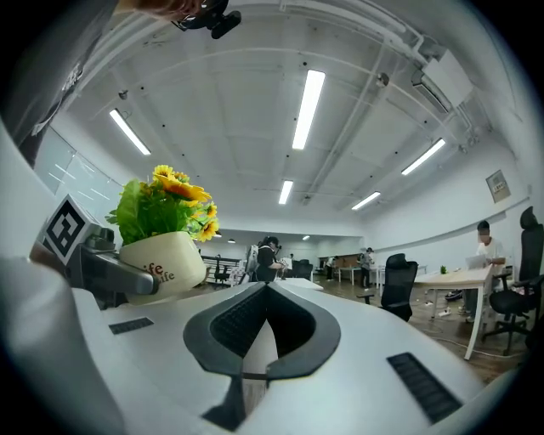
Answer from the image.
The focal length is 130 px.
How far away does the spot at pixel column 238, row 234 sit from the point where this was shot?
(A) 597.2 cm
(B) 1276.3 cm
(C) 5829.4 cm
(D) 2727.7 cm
(A) 597.2 cm
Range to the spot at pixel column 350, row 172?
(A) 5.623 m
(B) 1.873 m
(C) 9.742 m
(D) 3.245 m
(D) 3.245 m
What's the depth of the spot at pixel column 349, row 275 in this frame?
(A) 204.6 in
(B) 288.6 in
(A) 204.6 in
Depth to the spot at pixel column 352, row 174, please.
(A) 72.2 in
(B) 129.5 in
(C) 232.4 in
(B) 129.5 in
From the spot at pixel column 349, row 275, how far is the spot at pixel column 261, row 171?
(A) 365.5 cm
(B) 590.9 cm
(B) 590.9 cm
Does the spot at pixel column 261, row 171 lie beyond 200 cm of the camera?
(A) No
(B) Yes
(B) Yes
